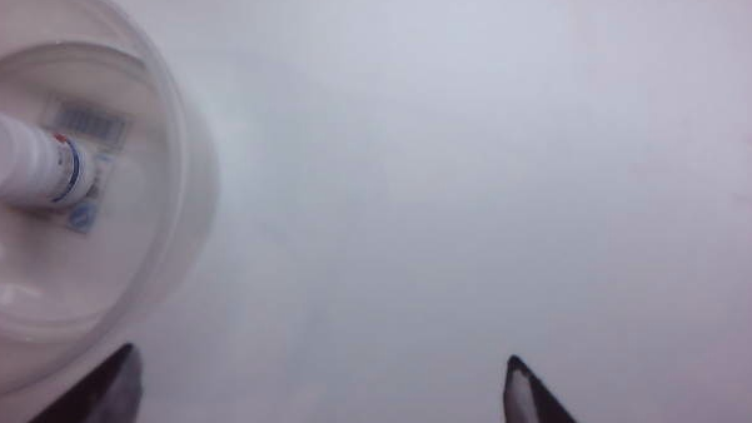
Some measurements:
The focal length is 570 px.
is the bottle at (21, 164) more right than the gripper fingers no
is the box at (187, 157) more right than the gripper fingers no
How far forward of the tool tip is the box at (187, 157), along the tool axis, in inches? 6.3in
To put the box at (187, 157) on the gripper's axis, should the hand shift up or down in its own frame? down
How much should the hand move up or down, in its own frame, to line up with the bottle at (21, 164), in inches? down by 1.4in
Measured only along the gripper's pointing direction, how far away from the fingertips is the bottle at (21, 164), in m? 0.105m
